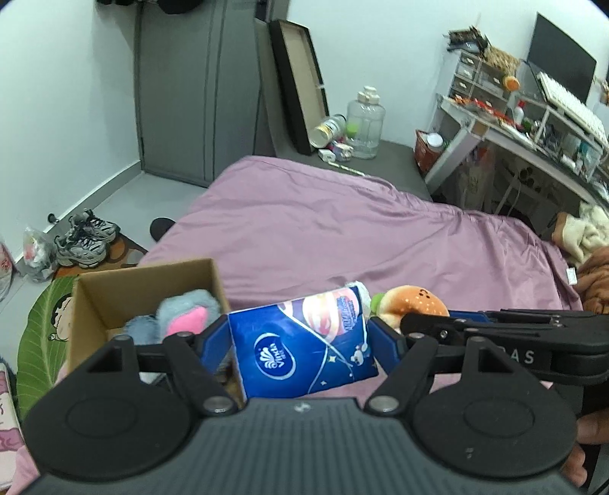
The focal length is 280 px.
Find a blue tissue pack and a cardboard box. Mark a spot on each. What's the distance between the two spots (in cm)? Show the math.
Blue tissue pack: at (297, 348), depth: about 13.5 cm
Cardboard box: at (109, 298), depth: about 25.5 cm
Gap across the image: about 20.7 cm
Depth gap = 25.5 - 13.5 = 12.0 cm
Total distance = sqrt(gap across the image^2 + depth gap^2) = sqrt(20.7^2 + 12.0^2) = 23.9 cm
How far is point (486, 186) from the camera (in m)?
0.845
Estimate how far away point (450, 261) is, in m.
0.466
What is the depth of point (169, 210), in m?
1.236
